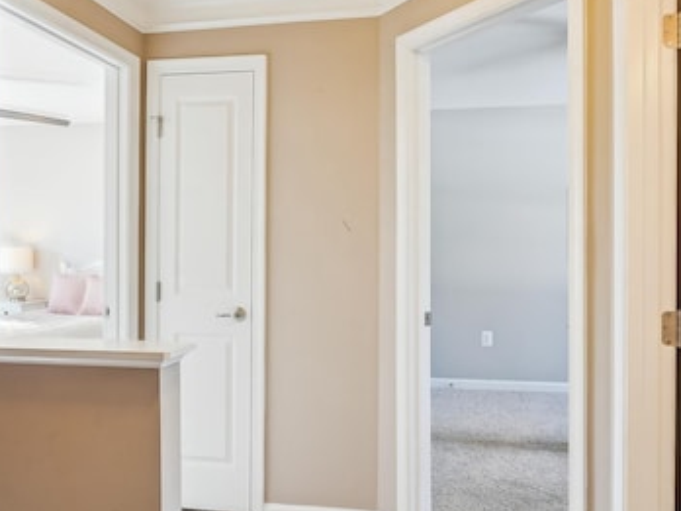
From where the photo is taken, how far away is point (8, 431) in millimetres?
1713

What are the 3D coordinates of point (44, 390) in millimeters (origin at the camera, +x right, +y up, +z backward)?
(-828, -379, -1695)

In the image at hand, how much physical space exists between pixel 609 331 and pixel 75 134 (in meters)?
5.92

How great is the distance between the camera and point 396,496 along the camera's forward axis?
2573mm

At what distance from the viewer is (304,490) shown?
2.77 meters

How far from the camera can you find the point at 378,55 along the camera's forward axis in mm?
2690

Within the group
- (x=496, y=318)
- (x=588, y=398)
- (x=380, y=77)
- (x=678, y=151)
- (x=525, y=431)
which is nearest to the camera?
(x=678, y=151)

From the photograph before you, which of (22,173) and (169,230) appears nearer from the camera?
(169,230)

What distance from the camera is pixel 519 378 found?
537 centimetres

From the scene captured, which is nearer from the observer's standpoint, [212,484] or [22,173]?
[212,484]

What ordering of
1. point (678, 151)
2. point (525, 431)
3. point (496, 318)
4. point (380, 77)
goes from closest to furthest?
point (678, 151), point (380, 77), point (525, 431), point (496, 318)

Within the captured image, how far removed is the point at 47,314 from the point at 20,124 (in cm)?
208

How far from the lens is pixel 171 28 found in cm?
293

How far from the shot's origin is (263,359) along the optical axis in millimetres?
2803

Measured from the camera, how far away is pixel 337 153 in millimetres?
2741

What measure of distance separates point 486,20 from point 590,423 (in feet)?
4.71

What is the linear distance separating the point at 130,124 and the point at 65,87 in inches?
104

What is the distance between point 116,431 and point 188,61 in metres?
1.88

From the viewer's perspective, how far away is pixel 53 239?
6303 mm

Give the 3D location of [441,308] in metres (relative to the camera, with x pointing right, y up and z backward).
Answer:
(0.94, -0.50, -5.53)

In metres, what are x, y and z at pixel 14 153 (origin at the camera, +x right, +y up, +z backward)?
(-3.37, 1.05, -6.32)

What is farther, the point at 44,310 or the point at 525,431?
the point at 44,310

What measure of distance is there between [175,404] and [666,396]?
4.34 ft
